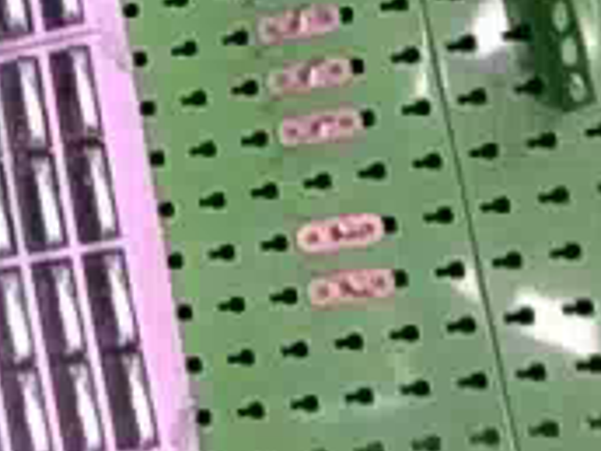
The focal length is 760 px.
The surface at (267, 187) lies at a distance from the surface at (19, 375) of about 29 cm.
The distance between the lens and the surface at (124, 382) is 57 cm.
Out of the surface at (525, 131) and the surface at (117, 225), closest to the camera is the surface at (117, 225).
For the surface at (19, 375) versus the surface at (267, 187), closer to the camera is the surface at (19, 375).
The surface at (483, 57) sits 73 cm from the camera.
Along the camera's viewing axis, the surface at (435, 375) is 73 cm out.
